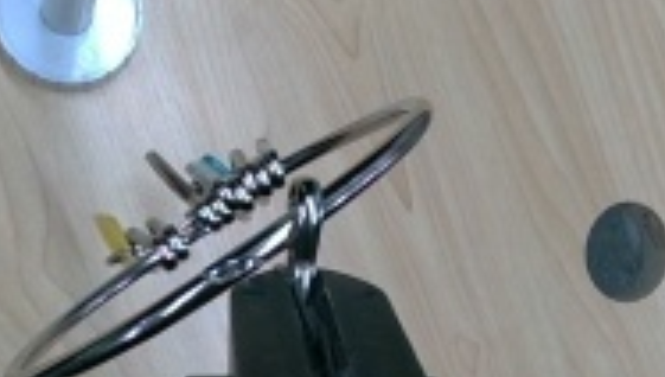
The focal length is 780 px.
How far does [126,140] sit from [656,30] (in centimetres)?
26.8

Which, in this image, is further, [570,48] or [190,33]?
[570,48]

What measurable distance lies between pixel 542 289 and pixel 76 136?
229mm

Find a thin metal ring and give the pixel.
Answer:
(211, 247)

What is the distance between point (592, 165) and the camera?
0.398 meters

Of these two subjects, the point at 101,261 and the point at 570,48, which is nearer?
the point at 101,261

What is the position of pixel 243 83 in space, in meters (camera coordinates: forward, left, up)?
(0.335, 0.039, 0.044)

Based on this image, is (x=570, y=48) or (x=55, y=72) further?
(x=570, y=48)

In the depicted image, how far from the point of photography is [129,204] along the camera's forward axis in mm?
313

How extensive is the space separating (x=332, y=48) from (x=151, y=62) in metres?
0.080

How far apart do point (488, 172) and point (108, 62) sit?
0.181 metres

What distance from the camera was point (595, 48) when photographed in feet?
1.316

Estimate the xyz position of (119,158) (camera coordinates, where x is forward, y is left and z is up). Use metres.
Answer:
(0.313, 0.088, 0.012)

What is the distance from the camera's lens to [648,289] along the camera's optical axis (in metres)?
0.409

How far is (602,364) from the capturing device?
15.61 inches

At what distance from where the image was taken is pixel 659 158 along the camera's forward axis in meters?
0.413

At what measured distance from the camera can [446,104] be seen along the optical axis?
370 millimetres

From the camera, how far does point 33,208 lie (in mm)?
299
